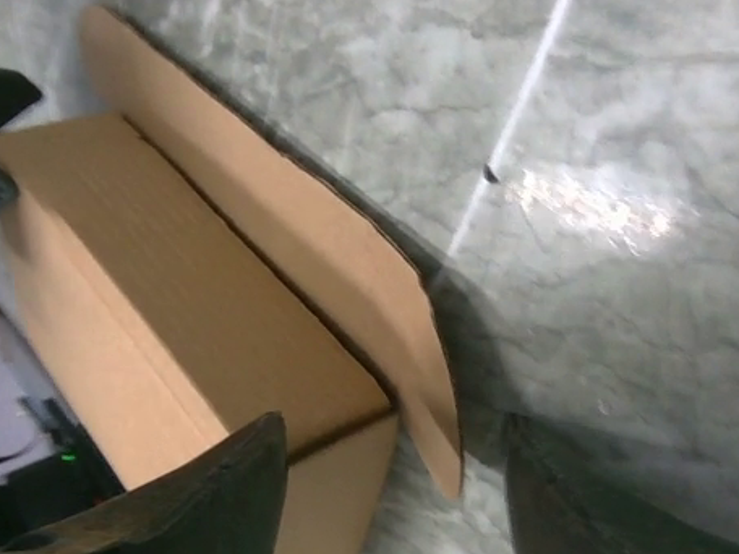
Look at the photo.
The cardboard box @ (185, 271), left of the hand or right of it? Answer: left
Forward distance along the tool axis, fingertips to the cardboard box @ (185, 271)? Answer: around 0.057m
